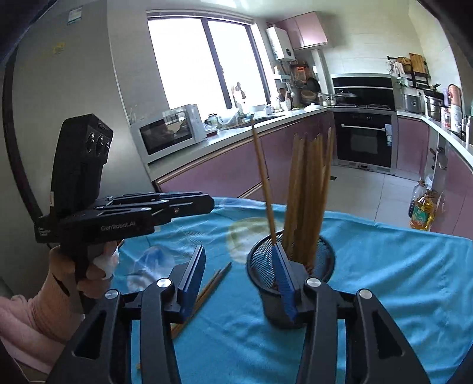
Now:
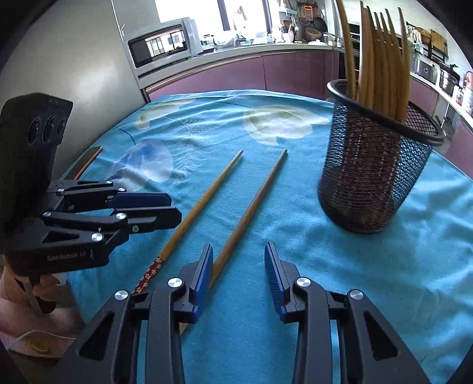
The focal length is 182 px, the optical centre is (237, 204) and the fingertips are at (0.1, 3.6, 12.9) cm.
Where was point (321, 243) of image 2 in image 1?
[258, 333]
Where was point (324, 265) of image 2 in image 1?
[257, 347]
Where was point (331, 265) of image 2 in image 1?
[263, 348]
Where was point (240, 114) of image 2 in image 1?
[226, 229]
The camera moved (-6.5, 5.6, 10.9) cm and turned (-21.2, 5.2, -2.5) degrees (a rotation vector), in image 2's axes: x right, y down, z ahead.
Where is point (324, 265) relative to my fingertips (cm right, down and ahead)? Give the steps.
Match in image 1: (257, 347)
Lens distortion: too large to triangulate
Depth by eye ~ 11.5 cm
Right of the camera ~ 6.3 cm
Down from the camera ~ 4.4 cm
From the fingertips = (right, down, depth) - fingertips = (6.3, 4.4, 11.5) - (0.1, 3.6, 12.9) = (6.2, 0.8, -1.4) cm
Would the fingertips close on that exact spot? no
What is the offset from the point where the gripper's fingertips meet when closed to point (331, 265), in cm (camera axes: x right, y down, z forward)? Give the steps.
Match in image 1: (263, 348)
Lens distortion: too large to triangulate
Depth by eye ~ 11.4 cm
Right of the camera ~ 6.8 cm
Down from the camera ~ 4.4 cm
From the fingertips = (right, down, depth) - fingertips = (6.8, 4.4, 11.4) - (0.1, 3.6, 12.9) = (6.7, 0.8, -1.5) cm
Would the fingertips close on that exact spot? no
